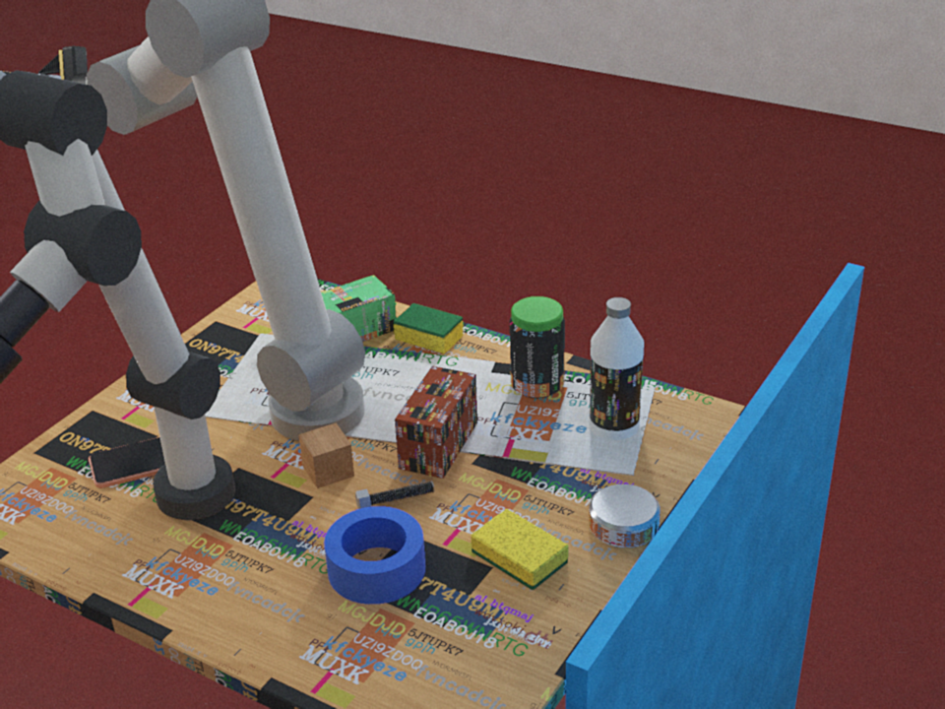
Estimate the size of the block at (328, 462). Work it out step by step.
Actual size: about 7.2 cm
Endpoints: (318, 428), (335, 482)
Size in the image = sqrt((335 - 318)^2 + (482 - 428)^2) = 57 px
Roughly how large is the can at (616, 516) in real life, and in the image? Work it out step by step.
Actual size: about 8.3 cm
Endpoints: (589, 516), (659, 516)
Size in the image = 659 - 589 = 70 px
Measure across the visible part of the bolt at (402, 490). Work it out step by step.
Actual size: about 9.9 cm
Endpoints: (356, 500), (433, 485)
Size in the image = sqrt((433 - 356)^2 + (500 - 485)^2) = 78 px
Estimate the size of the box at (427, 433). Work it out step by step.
Actual size: about 15.2 cm
Endpoints: (405, 470), (466, 372)
Size in the image = sqrt((466 - 405)^2 + (470 - 372)^2) = 115 px
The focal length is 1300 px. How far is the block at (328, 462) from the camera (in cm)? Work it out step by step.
Depth = focal length * actual size / size in the image = 1300 * 7.2 / 57 = 164.2 cm
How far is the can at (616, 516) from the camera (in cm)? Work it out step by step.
Depth = focal length * actual size / size in the image = 1300 * 8.3 / 70 = 154.1 cm
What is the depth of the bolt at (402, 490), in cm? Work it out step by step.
Depth = focal length * actual size / size in the image = 1300 * 9.9 / 78 = 165.0 cm
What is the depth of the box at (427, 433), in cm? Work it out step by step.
Depth = focal length * actual size / size in the image = 1300 * 15.2 / 115 = 171.8 cm
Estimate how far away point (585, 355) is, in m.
3.323
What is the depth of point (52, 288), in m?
1.244
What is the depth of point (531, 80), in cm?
484.8
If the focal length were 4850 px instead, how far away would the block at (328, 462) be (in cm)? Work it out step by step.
Depth = focal length * actual size / size in the image = 4850 * 7.2 / 57 = 612.6 cm
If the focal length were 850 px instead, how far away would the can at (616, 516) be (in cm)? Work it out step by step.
Depth = focal length * actual size / size in the image = 850 * 8.3 / 70 = 100.8 cm
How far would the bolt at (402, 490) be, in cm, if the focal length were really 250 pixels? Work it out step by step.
Depth = focal length * actual size / size in the image = 250 * 9.9 / 78 = 31.7 cm
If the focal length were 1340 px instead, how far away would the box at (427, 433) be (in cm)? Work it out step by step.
Depth = focal length * actual size / size in the image = 1340 * 15.2 / 115 = 177.1 cm
